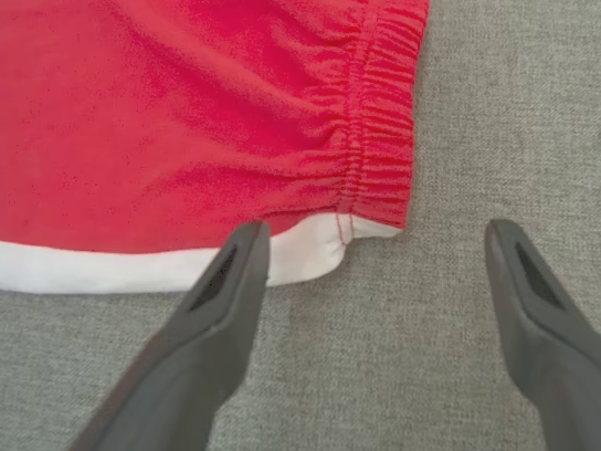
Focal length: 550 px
camera to the elastic waistband located at 385,103 distance pls
A: 6.6 centimetres B: 12.8 centimetres

B

Estimate the real-world distance between the spot at 40,23 and the elastic waistband located at 385,103.
A: 6.9 centimetres B: 13.2 centimetres

B

Which lies at a shorter distance from the camera: the spot at 40,23 or the spot at 397,377?
A: the spot at 40,23 B: the spot at 397,377

B

Which is closer: the spot at 201,6, the spot at 584,389?
A: the spot at 201,6 B: the spot at 584,389

B

Could you estimate how far the spot at 59,230 is from the camera?
A: 9.3 centimetres B: 16.7 centimetres

B

